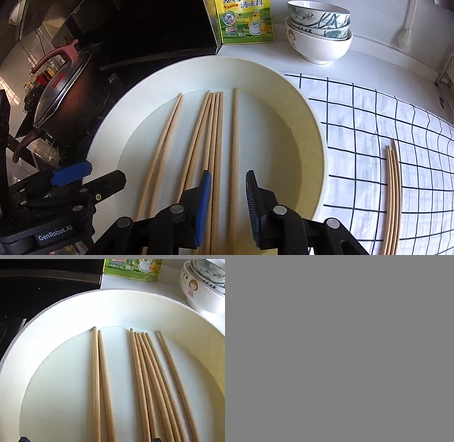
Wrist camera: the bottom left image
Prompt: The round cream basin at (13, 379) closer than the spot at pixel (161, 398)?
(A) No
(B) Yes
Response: B

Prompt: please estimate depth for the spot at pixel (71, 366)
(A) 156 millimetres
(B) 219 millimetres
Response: B

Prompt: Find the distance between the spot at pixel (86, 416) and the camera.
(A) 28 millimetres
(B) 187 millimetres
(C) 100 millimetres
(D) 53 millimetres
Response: B

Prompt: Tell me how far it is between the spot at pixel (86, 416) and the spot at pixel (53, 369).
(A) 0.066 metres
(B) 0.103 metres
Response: A

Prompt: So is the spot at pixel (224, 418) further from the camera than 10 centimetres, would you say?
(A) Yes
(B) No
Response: A

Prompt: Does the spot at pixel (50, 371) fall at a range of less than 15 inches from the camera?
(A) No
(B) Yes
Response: B

